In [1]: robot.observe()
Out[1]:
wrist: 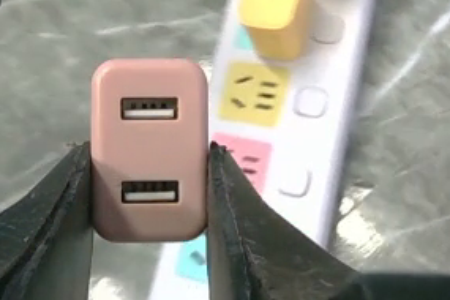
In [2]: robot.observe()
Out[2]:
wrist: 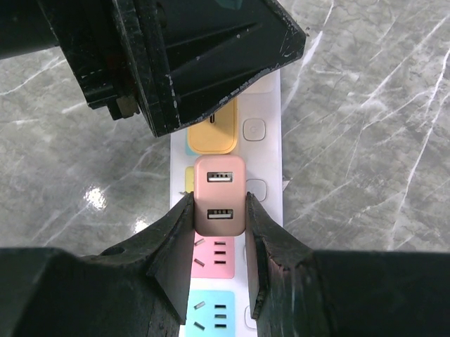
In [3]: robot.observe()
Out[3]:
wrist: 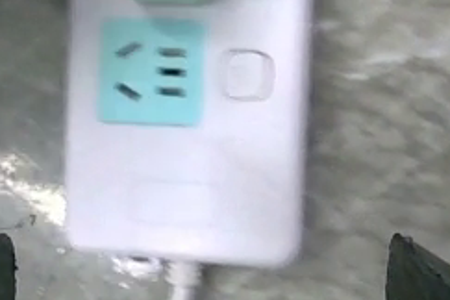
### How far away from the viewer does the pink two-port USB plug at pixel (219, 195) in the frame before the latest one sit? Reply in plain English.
The z-distance from the camera to the pink two-port USB plug at pixel (219, 195) in the frame before the latest one is 134 millimeters.

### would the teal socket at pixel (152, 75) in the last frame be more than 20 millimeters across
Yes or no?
Yes

